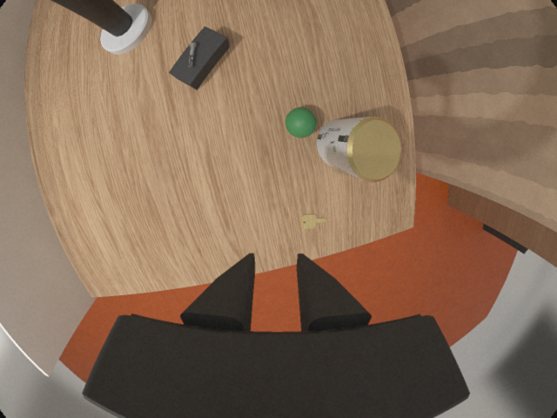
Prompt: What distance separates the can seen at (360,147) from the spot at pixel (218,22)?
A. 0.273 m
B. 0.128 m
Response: A.

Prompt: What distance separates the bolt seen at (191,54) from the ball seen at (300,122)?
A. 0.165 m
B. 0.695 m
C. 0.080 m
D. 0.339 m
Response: A.

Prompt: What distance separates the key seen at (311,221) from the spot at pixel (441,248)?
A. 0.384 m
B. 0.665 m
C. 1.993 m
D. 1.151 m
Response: C.

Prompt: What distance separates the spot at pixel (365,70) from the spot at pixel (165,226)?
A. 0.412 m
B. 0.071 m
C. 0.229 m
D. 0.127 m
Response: A.

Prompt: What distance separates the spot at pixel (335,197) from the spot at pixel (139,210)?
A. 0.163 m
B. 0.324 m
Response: B.

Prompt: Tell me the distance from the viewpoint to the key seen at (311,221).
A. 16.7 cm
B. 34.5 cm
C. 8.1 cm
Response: B.

